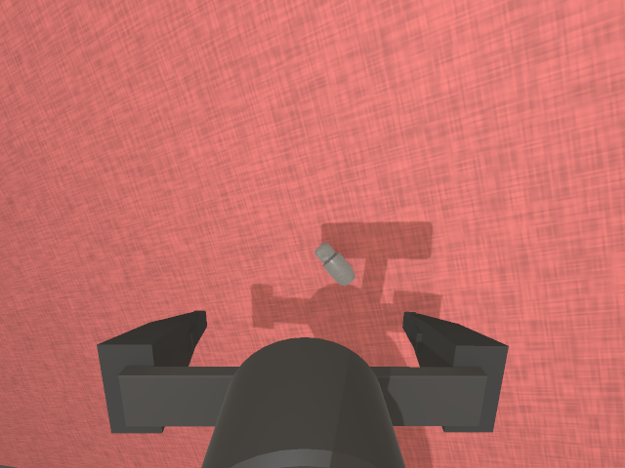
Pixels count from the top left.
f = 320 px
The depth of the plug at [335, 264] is 25.8cm.
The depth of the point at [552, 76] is 19.6cm.
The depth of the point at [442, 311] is 25.8cm.
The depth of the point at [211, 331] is 34.4cm.
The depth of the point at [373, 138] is 23.9cm.
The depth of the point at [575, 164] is 20.4cm.
